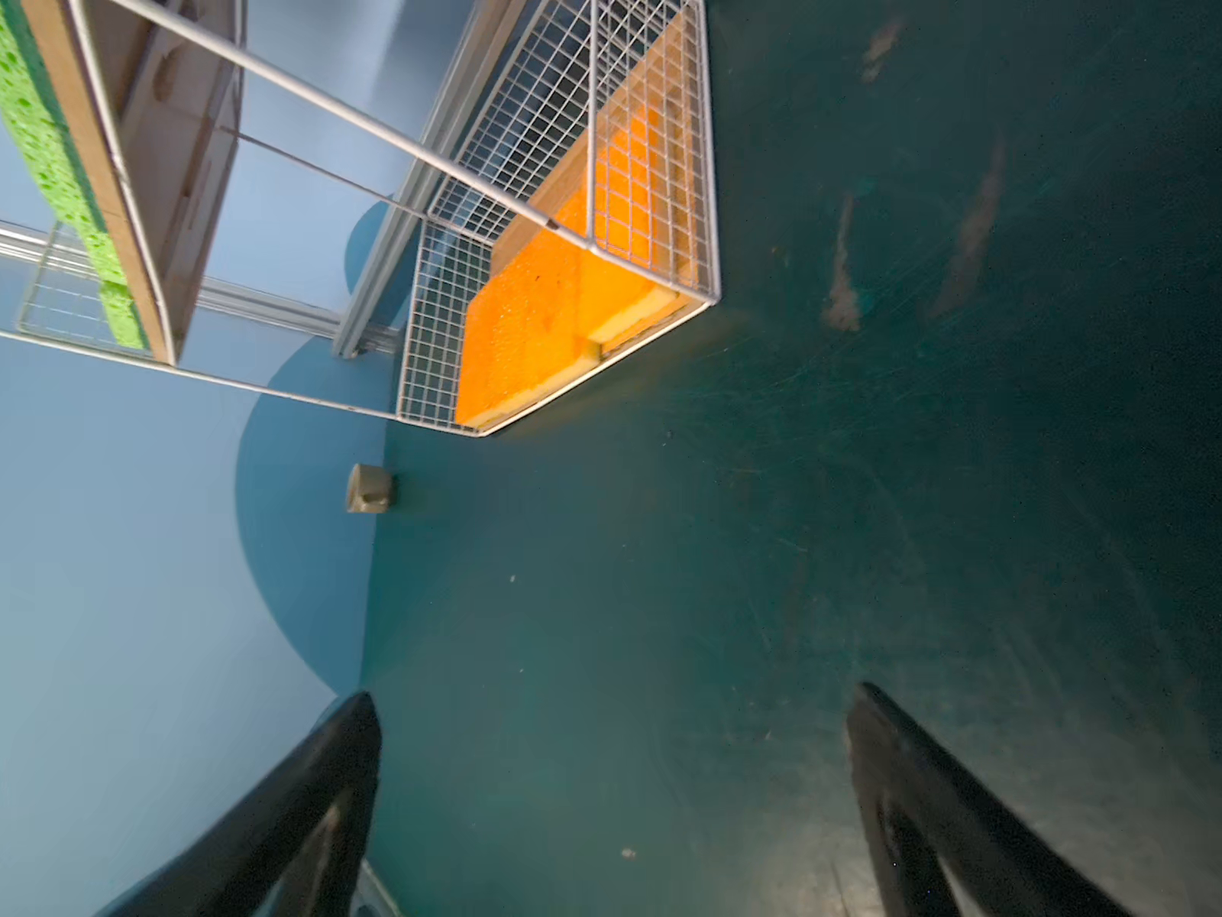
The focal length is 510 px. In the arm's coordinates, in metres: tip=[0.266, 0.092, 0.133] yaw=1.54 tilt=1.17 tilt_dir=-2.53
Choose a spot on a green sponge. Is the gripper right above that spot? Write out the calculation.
Green sponge: pixel (29, 116)
Spot straight below the gripper: (925, 673)
Offset right in the image ≈ -0.131 m
Offset up in the image ≈ 0.167 m
Image right, in the arm's axes = (cos(yaw), sin(yaw)) = (cos(1.54), sin(1.54)) = (0.031, 1.000)
Image up, in the arm's axes = (-sin(yaw), cos(yaw)) = (-1.000, 0.031)
Move = offset right × image right + offset up × image up = -0.131 × (0.031, 1.000) + 0.167 × (-1.000, 0.031) = (-0.171, -0.126) m
Target = tip + move = (0.266, 0.092) + (-0.171, -0.126) = (0.095, -0.034) m
Distance to move = √((-0.171)² + (-0.126)²) = 0.212 m
Lined up (within 0.02 m)? 0.212 ≥ 0.02, so no
